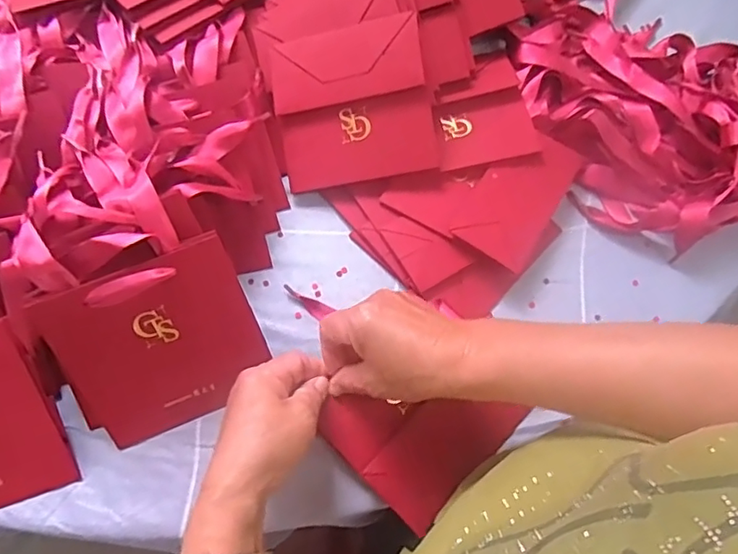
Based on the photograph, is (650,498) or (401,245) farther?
(401,245)

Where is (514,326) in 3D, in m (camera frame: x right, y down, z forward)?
(0.096, 0.032, 0.358)

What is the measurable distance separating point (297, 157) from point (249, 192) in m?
0.059

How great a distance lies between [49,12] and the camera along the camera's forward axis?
0.521 m

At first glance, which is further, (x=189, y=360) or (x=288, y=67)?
(x=288, y=67)

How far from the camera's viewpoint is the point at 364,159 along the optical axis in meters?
0.504

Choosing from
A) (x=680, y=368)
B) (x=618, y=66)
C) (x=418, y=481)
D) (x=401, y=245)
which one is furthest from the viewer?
(x=618, y=66)

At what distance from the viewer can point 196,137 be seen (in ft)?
1.516

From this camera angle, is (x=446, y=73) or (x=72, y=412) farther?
(x=446, y=73)

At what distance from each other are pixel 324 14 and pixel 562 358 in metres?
0.388

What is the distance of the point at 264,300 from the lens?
0.488 metres

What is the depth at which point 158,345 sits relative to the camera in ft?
1.387

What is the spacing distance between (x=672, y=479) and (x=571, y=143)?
0.367m

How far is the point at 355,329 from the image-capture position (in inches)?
14.52

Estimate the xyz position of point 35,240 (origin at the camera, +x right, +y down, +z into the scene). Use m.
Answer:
(-0.235, -0.026, 0.387)

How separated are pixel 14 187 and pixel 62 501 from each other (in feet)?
0.836

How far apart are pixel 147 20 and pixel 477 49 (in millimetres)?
333

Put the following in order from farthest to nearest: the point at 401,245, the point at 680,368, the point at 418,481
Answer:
the point at 401,245 > the point at 418,481 > the point at 680,368

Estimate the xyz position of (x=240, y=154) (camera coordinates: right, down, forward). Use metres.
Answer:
(-0.111, -0.106, 0.472)

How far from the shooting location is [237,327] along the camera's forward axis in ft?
1.444

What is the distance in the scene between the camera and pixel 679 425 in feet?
0.934

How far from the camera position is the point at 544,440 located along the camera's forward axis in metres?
0.350

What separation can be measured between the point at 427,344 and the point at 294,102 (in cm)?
27.4
